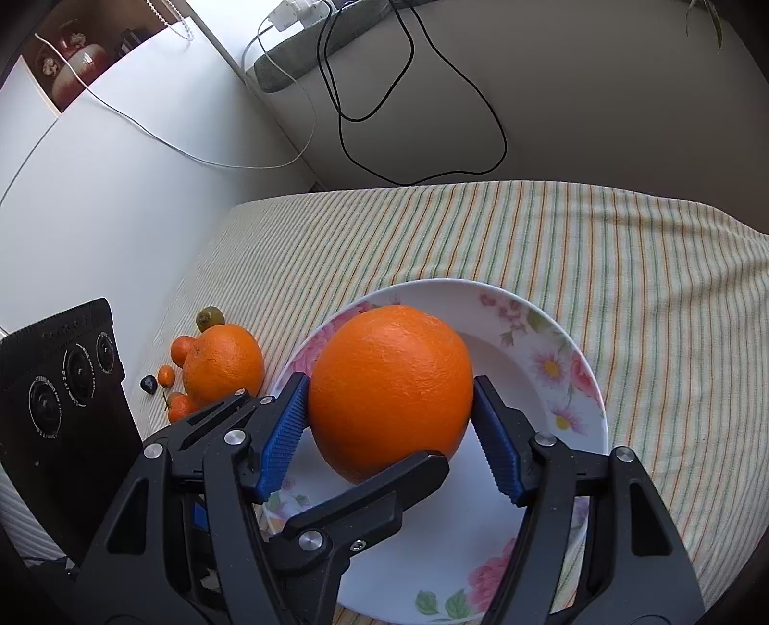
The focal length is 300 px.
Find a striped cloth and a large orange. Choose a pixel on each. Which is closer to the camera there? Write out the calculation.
Striped cloth: at (625, 249), depth ≈ 14.4 cm
Large orange: at (389, 380), depth ≈ 8.9 cm
Comparison: 8.9 < 14.4
Closer to the camera: large orange
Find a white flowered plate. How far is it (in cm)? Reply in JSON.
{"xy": [567, 345], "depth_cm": 11.2}
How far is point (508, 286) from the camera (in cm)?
17.4
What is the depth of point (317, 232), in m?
0.29
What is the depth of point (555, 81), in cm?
24.4
